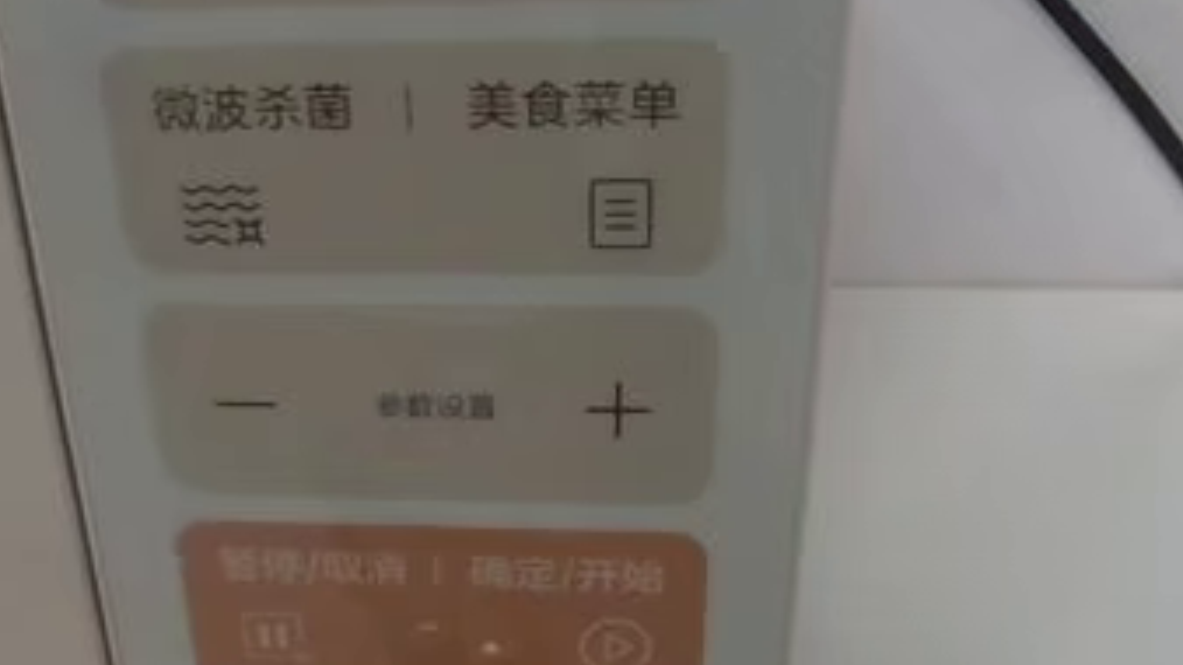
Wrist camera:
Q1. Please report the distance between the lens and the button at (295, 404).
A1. It's roughly 14.1 centimeters from the lens.

